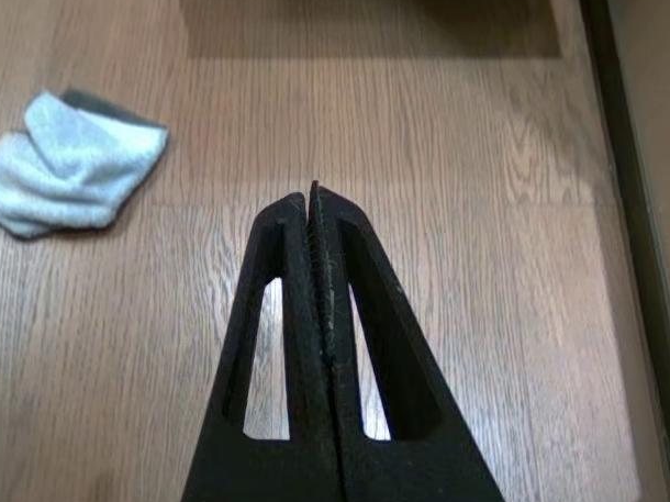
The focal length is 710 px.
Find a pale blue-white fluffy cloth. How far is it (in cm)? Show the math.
Location: (70, 166)
Edges: (15, 234), (112, 105)
Apparent size = √((112 - 15)² + (234 - 105)²) = 161 px
True size ≈ 17.8 cm
Distance = focal length · true size / apparent size = 710 · 17.8 / 161 = 78.5 cm
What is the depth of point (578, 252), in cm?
74.2
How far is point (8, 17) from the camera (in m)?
0.841
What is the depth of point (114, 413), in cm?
68.1
